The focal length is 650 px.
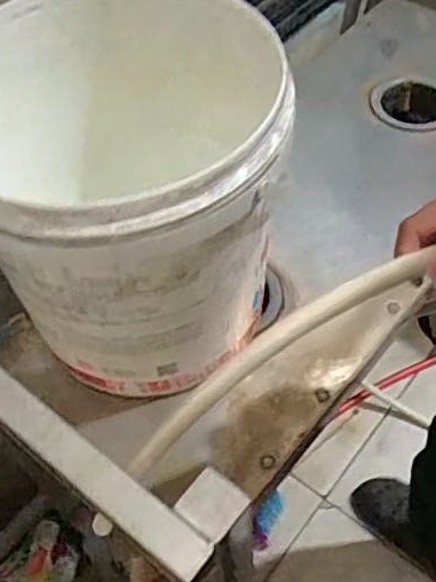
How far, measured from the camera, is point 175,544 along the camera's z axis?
422 millimetres

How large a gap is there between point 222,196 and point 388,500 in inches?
39.16

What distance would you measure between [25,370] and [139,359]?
0.537 ft

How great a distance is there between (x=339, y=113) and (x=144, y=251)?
57.8 cm

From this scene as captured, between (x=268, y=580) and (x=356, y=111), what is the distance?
880mm

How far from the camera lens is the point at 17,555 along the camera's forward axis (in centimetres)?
121.4

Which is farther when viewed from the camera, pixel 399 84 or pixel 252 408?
pixel 399 84

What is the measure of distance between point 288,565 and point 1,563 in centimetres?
55.8

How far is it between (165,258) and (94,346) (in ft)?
0.520

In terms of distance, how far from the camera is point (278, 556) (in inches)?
50.02

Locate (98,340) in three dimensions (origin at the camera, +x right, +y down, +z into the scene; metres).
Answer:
(-0.112, 0.047, 0.604)

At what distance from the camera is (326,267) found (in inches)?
31.46

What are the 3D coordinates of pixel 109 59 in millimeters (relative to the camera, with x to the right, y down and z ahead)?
(-108, -229, 654)

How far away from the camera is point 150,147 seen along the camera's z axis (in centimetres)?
76.2

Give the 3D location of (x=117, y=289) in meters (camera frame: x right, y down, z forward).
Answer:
(-0.082, -0.001, 0.526)

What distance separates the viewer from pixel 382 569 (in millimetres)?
1253

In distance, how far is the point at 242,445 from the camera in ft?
2.199

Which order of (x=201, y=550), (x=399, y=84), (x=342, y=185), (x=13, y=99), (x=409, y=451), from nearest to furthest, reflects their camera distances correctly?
1. (x=201, y=550)
2. (x=13, y=99)
3. (x=342, y=185)
4. (x=399, y=84)
5. (x=409, y=451)

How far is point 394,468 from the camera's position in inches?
53.05

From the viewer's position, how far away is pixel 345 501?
4.324 ft

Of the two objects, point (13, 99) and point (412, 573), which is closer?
point (13, 99)

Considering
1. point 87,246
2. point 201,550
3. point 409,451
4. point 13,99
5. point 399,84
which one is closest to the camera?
point 201,550

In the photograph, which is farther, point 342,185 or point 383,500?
point 383,500
